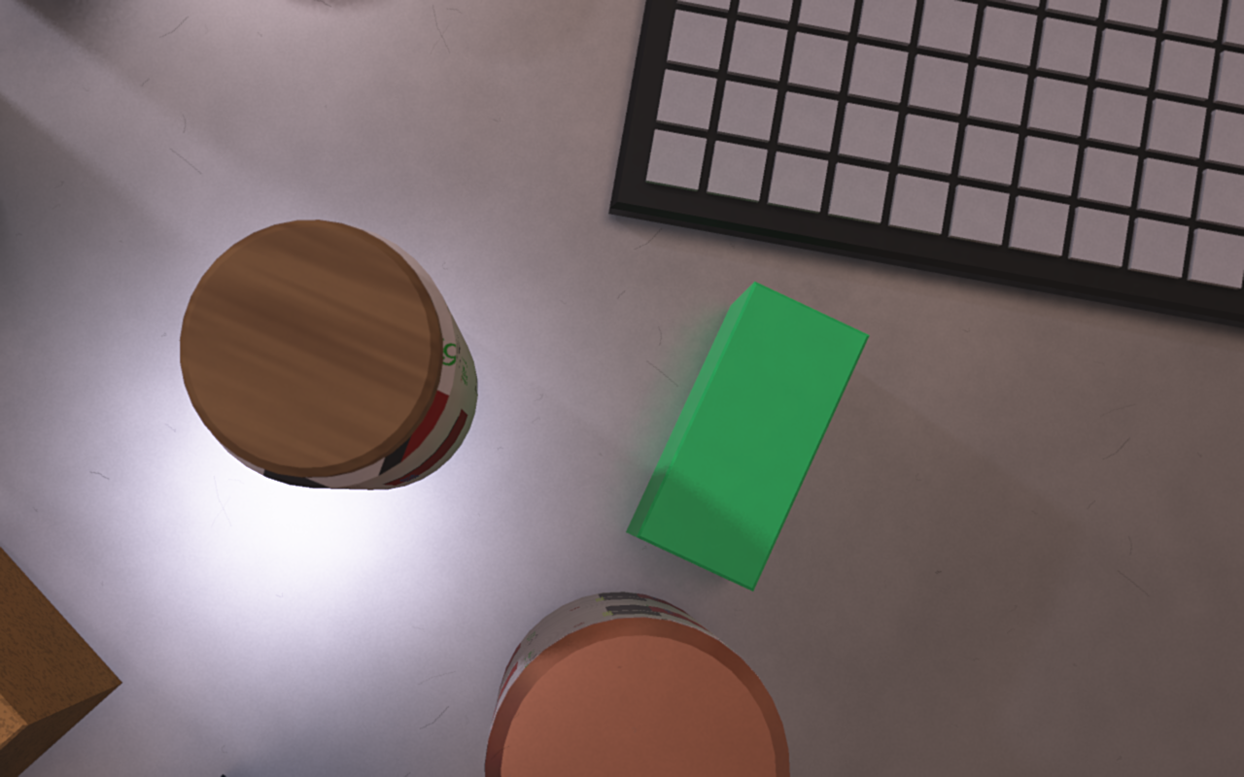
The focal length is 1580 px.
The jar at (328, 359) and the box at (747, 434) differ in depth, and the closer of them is the jar.
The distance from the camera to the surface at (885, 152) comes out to 48.7cm.
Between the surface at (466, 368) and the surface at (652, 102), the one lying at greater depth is the surface at (652, 102).
